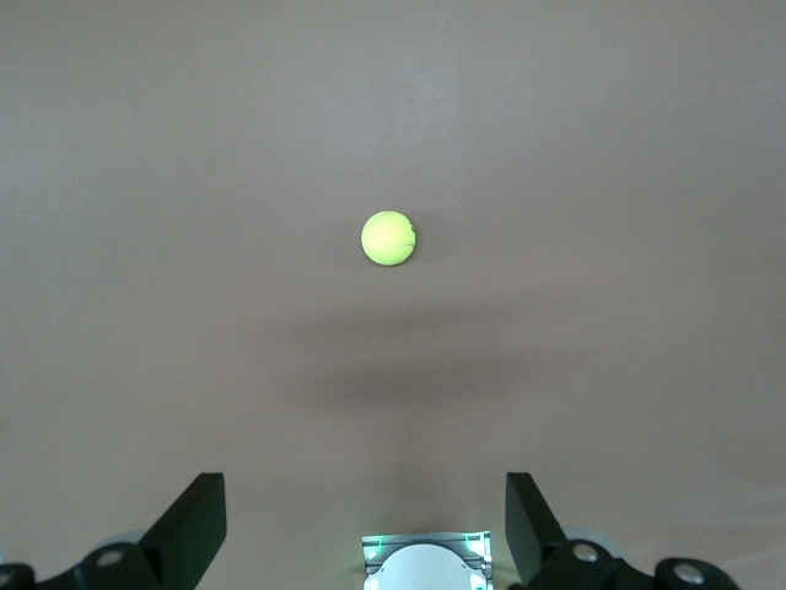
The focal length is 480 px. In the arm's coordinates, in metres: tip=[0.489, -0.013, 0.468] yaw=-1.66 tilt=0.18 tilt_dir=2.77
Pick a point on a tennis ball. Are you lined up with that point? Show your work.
Tennis ball: at (388, 237)
Going straight down, the gripper lands at: (406, 259)
Offset right in the image ≈ -0.021 m
Offset up in the image ≈ 0.027 m
Image right, in the arm's axes = (cos(yaw), sin(yaw)) = (cos(-1.66), sin(-1.66)) = (-0.089, -0.996)
Image up, in the arm's axes = (-sin(yaw), cos(yaw)) = (0.996, -0.089)
Move = offset right × image right + offset up × image up = -0.021 × (-0.089, -0.996) + 0.027 × (0.996, -0.089) = (0.029, 0.019) m
Goal = tip + move = (0.489, -0.013) + (0.029, 0.019) = (0.518, 0.006) m
Distance to move = √(0.029² + 0.019²) = 0.035 m
Lined up (within 0.02 m)? 0.035 ≥ 0.02, so no
